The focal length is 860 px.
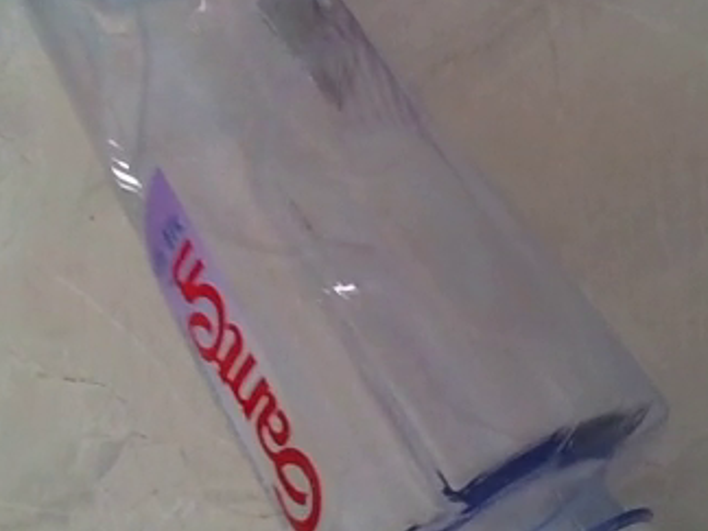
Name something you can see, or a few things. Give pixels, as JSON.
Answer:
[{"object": "clear bottle", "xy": [344, 335]}]

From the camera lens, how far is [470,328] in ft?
0.36

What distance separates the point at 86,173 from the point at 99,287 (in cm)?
3.4

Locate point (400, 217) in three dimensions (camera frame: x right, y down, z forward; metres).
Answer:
(0.007, -0.007, 0.121)

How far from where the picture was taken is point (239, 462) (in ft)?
0.58

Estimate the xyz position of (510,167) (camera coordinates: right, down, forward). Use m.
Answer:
(0.031, -0.019, 0.167)

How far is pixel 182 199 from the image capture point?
0.429 feet

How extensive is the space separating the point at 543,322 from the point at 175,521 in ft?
0.34

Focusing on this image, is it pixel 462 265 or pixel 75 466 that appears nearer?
pixel 462 265

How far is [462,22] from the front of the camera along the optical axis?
0.603 feet

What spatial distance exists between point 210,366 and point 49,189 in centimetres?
13.2

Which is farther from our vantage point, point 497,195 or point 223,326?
point 497,195

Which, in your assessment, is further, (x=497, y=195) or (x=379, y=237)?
(x=497, y=195)

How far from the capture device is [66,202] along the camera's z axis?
0.23m

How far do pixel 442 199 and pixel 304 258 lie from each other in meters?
0.02

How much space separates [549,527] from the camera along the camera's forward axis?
0.10m

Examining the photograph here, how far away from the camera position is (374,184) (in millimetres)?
124

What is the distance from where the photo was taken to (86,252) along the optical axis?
22.1 cm
